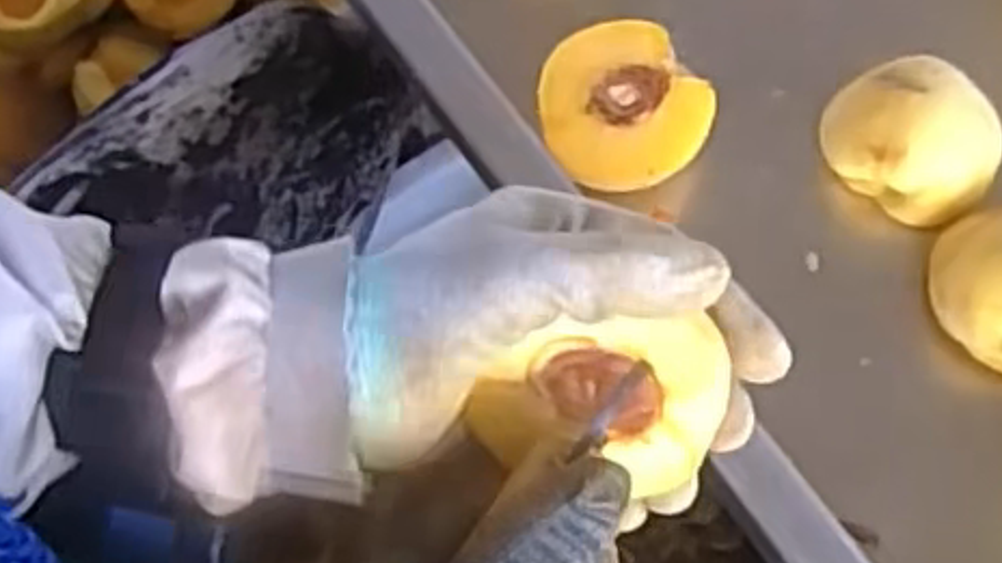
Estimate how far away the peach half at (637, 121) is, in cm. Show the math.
Opposite edges: (535, 109), (716, 109)
Physical size ~ 6.9 cm
Size in pixels = 716 - 535 = 181 px
Focal length ~ 1300 px
Depth = focal length * physical size / size in pixels = 1300 * 6.9 / 181 = 49.6 cm
